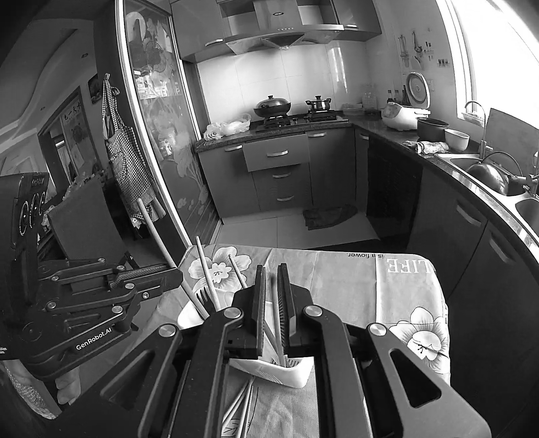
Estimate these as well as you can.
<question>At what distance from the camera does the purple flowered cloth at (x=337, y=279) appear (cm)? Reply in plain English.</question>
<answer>That's 39.1 cm.</answer>
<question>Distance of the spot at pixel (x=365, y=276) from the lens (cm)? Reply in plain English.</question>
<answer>Around 38.1 cm.</answer>
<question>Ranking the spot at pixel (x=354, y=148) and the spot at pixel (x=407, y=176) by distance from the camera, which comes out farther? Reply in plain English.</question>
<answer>The spot at pixel (x=354, y=148) is further.</answer>
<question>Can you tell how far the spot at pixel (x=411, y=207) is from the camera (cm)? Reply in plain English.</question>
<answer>Its depth is about 82.7 cm.</answer>
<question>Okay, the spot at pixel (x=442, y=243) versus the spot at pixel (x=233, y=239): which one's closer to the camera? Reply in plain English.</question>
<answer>The spot at pixel (x=442, y=243) is nearer.</answer>
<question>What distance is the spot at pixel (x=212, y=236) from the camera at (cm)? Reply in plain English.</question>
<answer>It's 177.1 cm away.</answer>
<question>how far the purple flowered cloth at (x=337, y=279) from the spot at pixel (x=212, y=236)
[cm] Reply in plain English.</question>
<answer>The distance is about 151.6 cm.</answer>
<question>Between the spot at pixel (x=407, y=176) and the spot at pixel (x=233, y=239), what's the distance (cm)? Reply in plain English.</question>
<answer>About 141.9 cm.</answer>
